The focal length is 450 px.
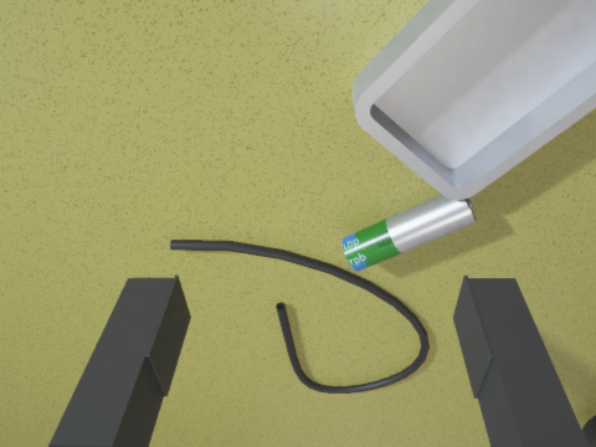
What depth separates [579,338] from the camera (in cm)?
31.7

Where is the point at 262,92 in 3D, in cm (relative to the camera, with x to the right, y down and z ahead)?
(-1.6, -5.9, 20.4)

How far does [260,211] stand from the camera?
0.251 m

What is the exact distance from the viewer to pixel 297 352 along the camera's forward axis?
1.116 feet

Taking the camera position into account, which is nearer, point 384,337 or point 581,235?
point 581,235

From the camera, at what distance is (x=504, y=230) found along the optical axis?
9.92 inches

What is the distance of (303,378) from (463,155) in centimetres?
22.0

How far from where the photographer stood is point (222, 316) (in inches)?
12.36

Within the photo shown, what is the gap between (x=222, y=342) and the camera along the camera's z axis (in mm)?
335

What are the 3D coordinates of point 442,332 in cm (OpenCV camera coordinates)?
(10.4, 7.8, 31.8)

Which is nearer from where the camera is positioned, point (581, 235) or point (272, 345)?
point (581, 235)

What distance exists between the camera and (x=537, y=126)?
0.630 feet

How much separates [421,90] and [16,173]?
207 mm

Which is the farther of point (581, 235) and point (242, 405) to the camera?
point (242, 405)

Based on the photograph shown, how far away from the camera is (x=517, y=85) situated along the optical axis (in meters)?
0.193

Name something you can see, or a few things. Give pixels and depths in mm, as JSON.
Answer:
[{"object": "tray", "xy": [501, 80], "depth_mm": 192}, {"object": "battery", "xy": [407, 231], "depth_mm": 231}]

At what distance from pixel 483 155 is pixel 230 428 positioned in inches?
13.73

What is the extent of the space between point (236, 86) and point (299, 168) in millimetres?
52
